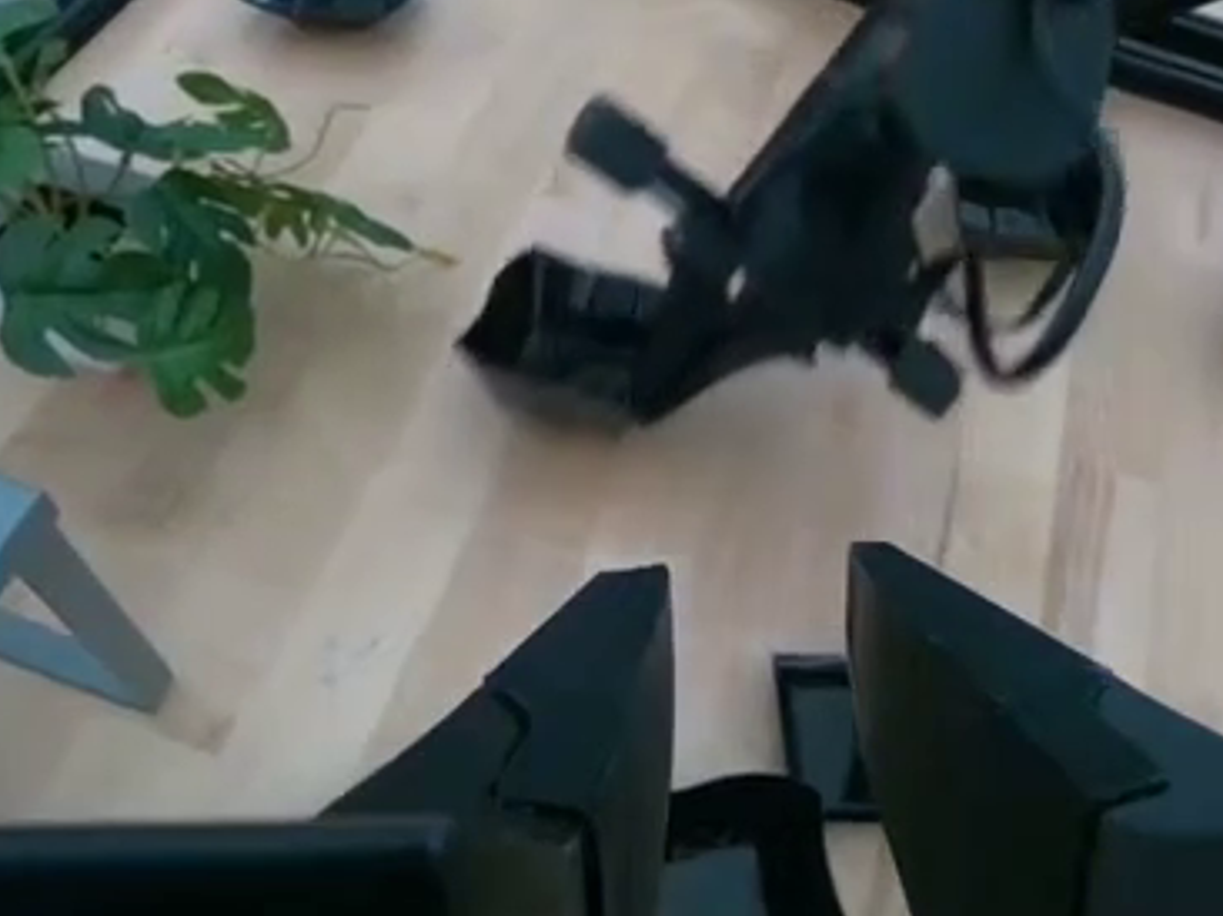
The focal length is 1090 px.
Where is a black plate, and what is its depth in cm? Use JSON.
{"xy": [806, 727], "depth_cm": 41.1}
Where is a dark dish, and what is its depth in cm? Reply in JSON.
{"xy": [559, 342], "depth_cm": 44.6}
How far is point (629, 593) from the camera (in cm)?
9.4
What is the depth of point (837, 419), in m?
0.50
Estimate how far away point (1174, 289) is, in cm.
57.3
